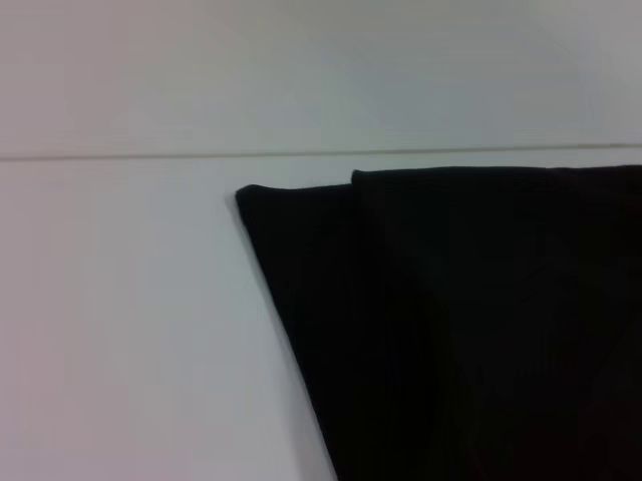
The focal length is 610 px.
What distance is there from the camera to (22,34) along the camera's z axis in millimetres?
367

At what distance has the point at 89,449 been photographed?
20.7cm

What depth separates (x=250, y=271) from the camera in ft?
0.921

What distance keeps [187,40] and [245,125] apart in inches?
3.67

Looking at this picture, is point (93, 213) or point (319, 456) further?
point (93, 213)

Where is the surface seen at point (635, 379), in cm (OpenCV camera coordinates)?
(14.8, 6.2, 28.4)

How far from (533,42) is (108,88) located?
14.48 inches

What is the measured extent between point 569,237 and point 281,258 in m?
0.173

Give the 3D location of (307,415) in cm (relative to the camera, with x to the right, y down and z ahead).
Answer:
(-0.3, 6.6, 23.6)

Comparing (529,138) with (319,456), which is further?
(529,138)

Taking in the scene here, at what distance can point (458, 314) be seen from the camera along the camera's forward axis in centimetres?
28.3

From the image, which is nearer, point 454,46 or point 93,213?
point 93,213

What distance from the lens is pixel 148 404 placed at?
22.4cm

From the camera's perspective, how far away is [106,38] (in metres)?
0.385

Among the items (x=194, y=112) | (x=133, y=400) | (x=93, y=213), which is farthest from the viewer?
(x=194, y=112)

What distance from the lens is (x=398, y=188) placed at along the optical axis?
34.6 centimetres

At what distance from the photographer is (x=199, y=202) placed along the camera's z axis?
0.999 ft

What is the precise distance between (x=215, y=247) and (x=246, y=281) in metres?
0.024

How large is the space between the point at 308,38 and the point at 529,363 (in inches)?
11.19

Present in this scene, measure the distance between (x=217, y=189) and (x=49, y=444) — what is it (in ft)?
0.489

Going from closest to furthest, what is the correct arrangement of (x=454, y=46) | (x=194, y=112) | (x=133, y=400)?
(x=133, y=400) → (x=194, y=112) → (x=454, y=46)

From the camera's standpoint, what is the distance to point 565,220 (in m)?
0.359

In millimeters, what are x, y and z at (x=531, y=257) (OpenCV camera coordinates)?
(116, 7, 329)
